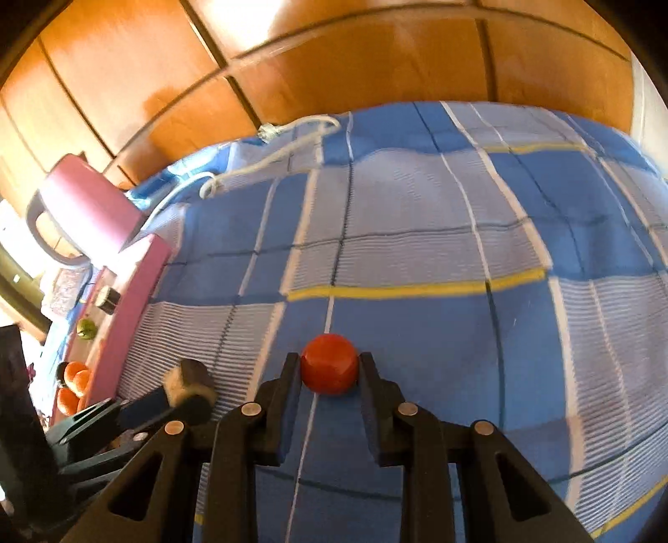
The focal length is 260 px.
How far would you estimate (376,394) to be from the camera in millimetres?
86

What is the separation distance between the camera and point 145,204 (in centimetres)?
46.2

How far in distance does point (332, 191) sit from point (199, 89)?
0.34 m

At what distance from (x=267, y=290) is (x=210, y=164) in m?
0.35

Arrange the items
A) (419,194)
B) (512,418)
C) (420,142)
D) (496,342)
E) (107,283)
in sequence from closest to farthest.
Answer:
1. (512,418)
2. (496,342)
3. (419,194)
4. (420,142)
5. (107,283)

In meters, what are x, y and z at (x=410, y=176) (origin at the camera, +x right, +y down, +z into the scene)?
(0.070, -0.097, 0.194)

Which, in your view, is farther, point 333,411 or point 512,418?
point 333,411

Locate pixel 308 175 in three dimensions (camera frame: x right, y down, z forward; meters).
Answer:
(-0.020, -0.115, 0.237)

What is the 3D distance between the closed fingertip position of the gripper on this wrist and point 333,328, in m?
0.02

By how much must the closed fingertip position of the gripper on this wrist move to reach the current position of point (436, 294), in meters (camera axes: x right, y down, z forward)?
(0.058, -0.035, 0.004)

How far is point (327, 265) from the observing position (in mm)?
173

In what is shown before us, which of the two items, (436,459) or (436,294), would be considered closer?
(436,459)

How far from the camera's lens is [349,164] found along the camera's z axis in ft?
0.77

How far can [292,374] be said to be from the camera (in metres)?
0.10

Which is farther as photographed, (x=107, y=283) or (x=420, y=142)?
(x=107, y=283)

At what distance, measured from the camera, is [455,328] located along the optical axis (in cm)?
11.8

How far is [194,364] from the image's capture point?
0.450ft

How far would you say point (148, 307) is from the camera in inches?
8.81

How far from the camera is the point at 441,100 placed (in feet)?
0.92

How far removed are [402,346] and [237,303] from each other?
0.12m

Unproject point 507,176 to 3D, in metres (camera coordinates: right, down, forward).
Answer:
(0.148, -0.095, 0.159)

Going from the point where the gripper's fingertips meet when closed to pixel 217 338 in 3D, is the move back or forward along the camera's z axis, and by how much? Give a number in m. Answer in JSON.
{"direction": "forward", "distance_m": 0.040}

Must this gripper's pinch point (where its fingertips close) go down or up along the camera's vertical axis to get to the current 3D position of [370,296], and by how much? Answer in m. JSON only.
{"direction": "up", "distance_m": 0.034}

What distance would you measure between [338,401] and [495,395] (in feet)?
0.25

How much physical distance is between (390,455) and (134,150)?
0.66 metres

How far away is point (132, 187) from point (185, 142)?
0.23 m

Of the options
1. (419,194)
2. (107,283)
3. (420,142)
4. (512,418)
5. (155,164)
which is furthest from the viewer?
(155,164)
